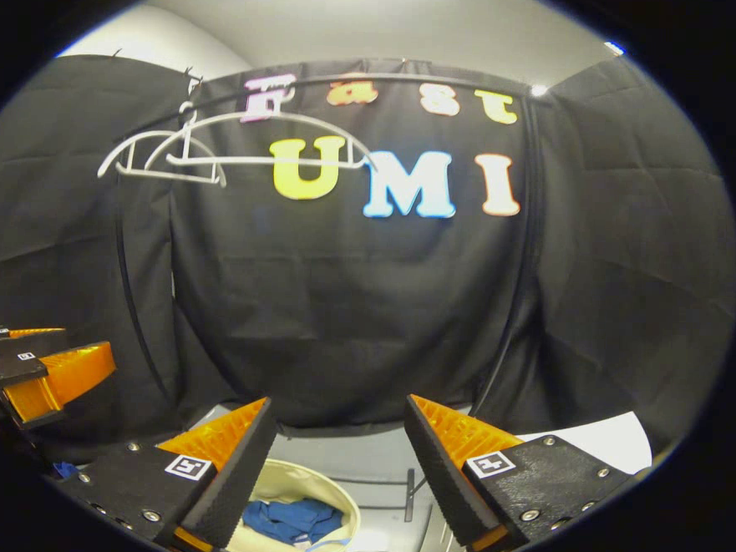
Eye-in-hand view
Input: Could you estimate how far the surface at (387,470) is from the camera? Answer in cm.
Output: 87.8 cm.
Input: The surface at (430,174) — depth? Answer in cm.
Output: 96.4 cm.
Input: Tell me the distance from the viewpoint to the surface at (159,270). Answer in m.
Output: 0.862 m.
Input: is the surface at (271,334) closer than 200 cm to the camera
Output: Yes.
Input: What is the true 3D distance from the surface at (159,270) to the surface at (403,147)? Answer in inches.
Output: 45.5 in.
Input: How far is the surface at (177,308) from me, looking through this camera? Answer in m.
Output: 0.997 m.
